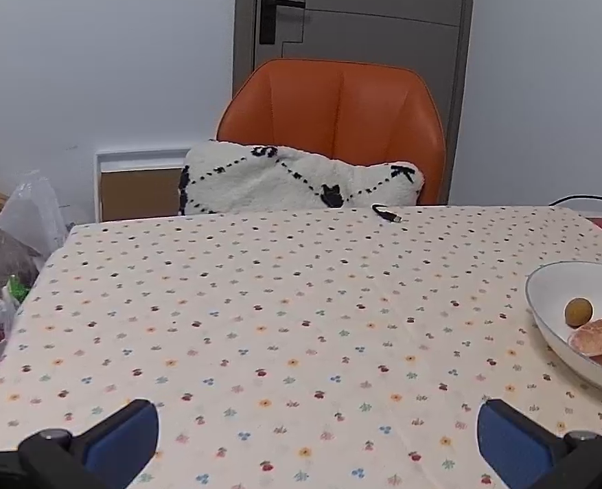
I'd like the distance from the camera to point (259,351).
38.0 cm
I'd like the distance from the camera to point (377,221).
63.4 cm
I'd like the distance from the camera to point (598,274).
45.2 cm
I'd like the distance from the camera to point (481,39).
173.3 cm
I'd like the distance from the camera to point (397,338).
40.2 cm
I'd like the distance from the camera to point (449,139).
198.1 cm
